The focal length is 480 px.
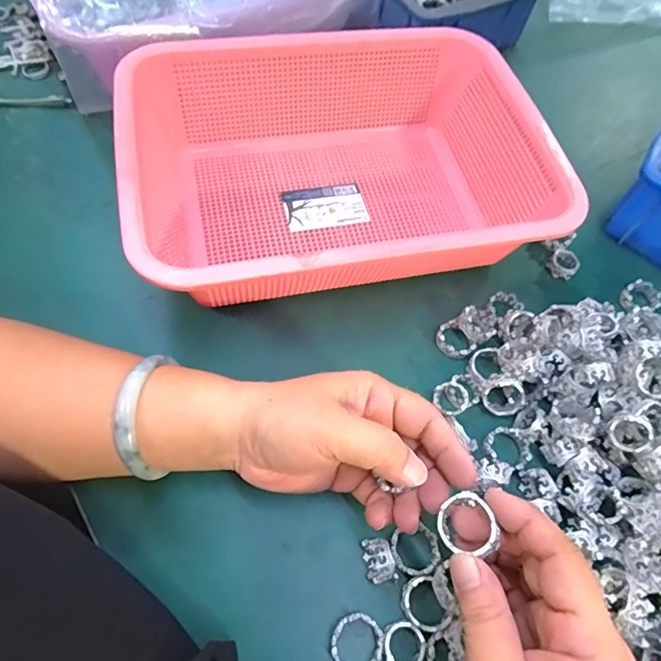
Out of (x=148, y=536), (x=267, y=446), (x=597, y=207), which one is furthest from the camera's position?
(x=597, y=207)

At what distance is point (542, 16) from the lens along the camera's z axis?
0.53 m

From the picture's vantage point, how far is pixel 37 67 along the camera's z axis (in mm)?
445

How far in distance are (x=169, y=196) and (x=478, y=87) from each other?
0.27 m

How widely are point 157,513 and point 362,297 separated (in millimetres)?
200

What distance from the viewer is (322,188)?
0.41 m

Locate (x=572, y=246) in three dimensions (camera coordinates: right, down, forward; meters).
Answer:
(0.207, -0.072, 0.410)

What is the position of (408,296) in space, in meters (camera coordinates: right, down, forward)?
(0.060, -0.026, 0.368)

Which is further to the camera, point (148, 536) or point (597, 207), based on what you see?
point (597, 207)

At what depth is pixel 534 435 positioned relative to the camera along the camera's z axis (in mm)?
312

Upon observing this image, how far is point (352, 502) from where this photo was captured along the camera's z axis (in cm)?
29.3

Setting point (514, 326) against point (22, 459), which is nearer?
point (22, 459)

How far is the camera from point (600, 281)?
1.294 feet

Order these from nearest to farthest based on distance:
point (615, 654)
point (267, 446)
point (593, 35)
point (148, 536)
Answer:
point (615, 654) < point (267, 446) < point (148, 536) < point (593, 35)

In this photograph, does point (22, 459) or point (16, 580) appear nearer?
point (16, 580)

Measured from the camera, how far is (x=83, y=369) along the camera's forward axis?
25.2cm

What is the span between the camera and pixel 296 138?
0.43m

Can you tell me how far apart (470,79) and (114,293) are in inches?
13.41

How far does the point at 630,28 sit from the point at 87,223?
2.083ft

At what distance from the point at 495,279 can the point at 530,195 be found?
0.222 ft

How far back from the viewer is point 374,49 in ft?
1.29

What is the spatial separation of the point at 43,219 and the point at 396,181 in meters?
0.29

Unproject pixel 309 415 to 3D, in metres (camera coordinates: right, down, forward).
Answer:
(-0.010, 0.040, 0.227)
